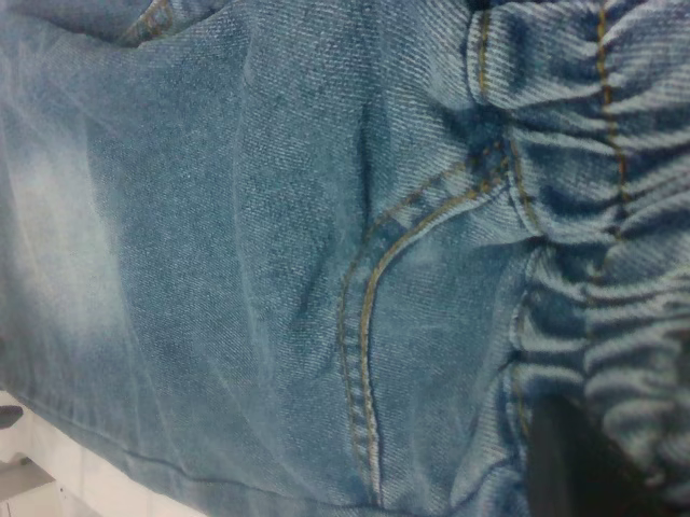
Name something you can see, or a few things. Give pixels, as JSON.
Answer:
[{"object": "gathered waistband", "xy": [625, 268]}]

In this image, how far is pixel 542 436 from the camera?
4.35 inches

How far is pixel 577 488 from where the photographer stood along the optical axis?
9.1cm
